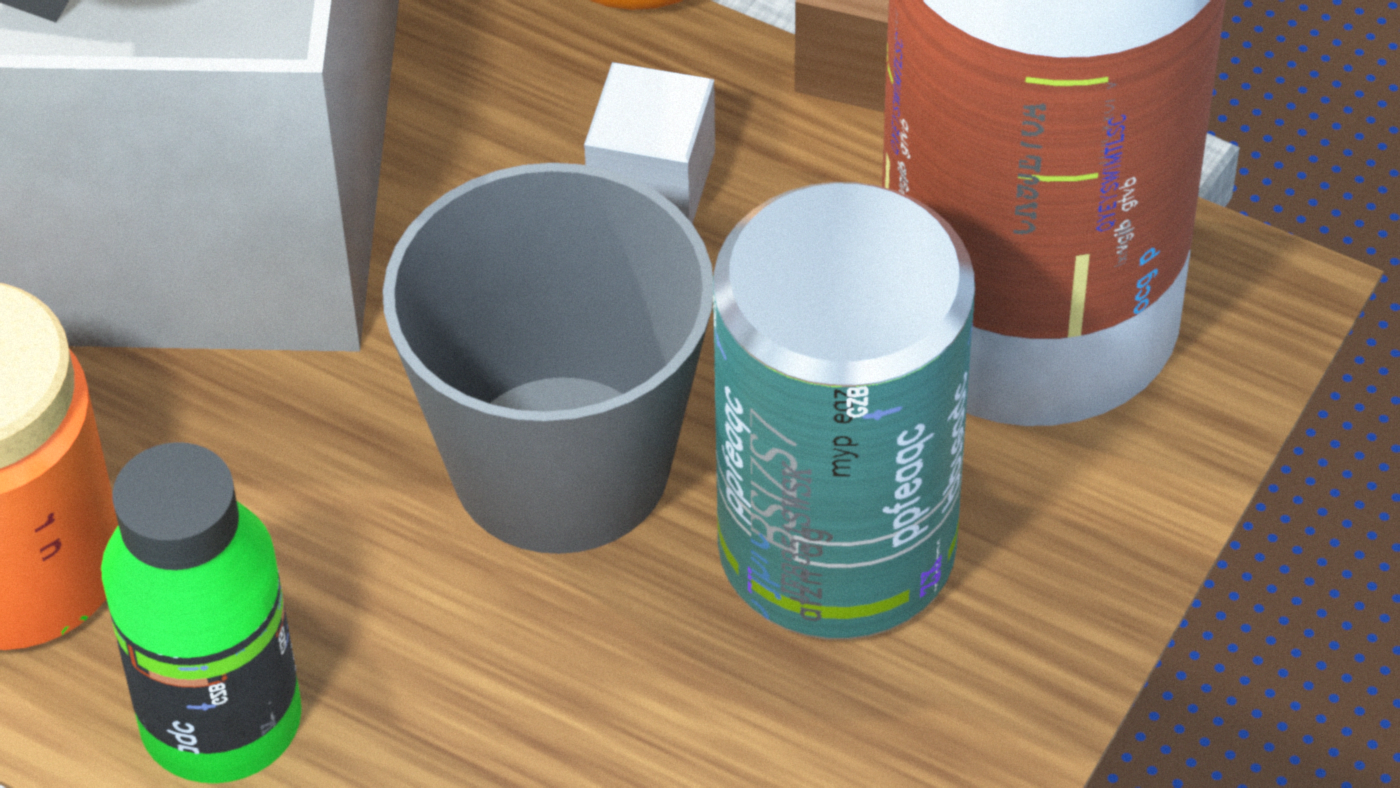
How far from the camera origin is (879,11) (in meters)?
1.13

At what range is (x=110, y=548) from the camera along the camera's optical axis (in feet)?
3.18

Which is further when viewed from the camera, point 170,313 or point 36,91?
point 170,313

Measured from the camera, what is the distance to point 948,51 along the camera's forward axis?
0.98m

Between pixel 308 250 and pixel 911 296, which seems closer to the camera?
pixel 911 296

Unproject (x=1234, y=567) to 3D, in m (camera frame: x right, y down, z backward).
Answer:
(0.296, 0.096, -2.117)

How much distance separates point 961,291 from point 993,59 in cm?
6.0

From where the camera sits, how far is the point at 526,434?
1.00 metres

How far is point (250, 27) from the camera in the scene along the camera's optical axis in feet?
3.87

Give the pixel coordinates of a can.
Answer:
(840, 407)

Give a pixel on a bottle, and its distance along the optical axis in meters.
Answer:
(199, 618), 0.959 meters

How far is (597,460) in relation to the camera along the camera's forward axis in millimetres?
1015

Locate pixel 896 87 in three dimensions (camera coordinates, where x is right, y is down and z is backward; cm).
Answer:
(5.2, -8.2, -101.7)

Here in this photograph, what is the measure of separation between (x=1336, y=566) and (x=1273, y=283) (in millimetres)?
1026

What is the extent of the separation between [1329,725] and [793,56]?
97.6 cm

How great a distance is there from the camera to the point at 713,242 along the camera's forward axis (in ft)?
3.70

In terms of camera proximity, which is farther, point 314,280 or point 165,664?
point 314,280

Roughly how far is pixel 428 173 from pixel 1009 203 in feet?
0.70

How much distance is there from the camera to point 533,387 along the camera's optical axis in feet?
3.58
